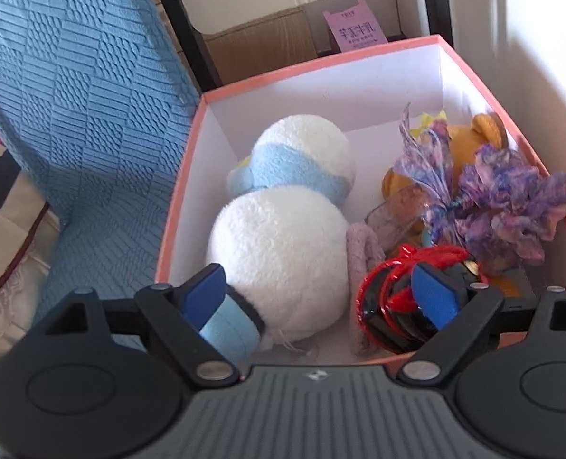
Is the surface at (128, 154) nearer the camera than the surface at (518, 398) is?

No

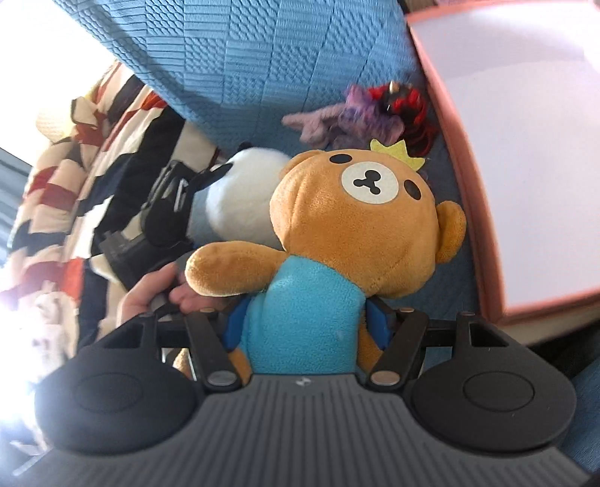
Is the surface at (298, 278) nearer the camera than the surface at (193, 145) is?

Yes

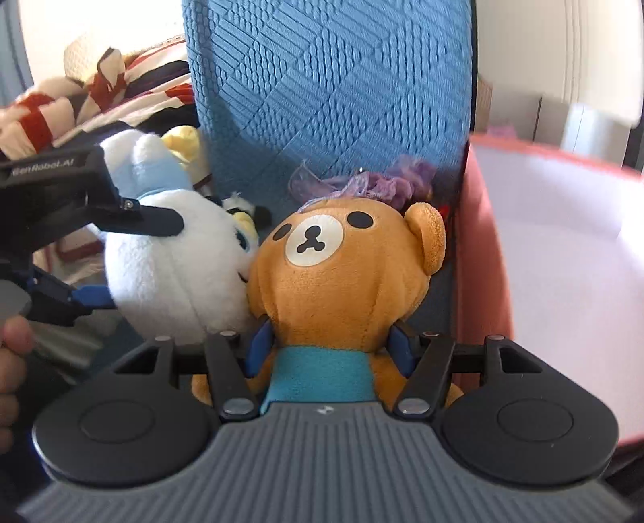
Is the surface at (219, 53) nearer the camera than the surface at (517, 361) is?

No

